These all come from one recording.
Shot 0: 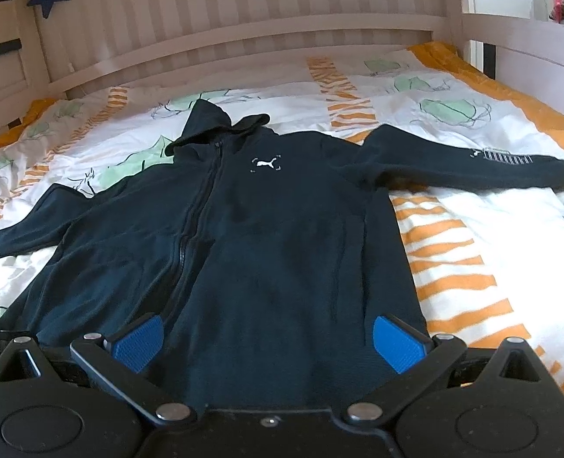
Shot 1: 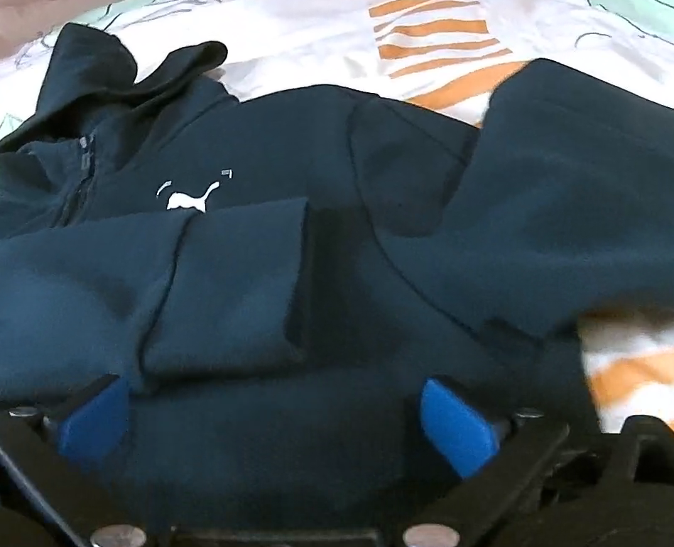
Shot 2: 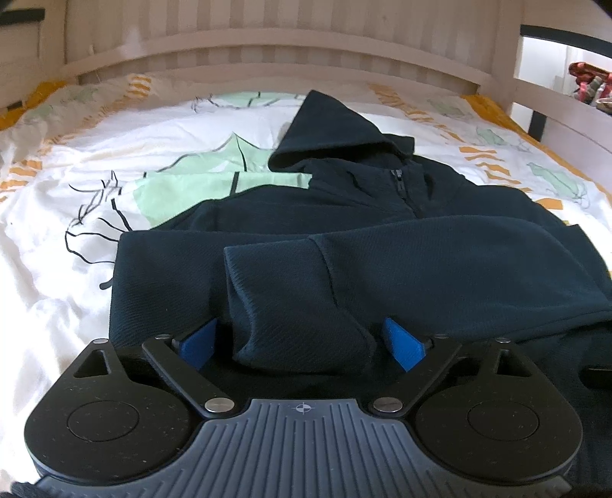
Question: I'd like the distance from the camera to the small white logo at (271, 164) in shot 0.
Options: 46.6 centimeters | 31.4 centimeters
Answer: 46.6 centimeters

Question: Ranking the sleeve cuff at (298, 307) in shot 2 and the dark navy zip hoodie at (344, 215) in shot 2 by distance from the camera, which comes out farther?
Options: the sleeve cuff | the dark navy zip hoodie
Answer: the dark navy zip hoodie

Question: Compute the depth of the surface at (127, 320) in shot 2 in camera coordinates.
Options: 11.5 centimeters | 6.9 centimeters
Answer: 11.5 centimeters

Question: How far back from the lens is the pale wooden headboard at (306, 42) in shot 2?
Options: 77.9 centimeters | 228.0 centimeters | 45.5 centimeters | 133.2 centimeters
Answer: 77.9 centimeters

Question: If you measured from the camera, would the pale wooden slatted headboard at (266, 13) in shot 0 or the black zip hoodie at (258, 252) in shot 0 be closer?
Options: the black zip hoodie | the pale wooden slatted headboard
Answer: the black zip hoodie

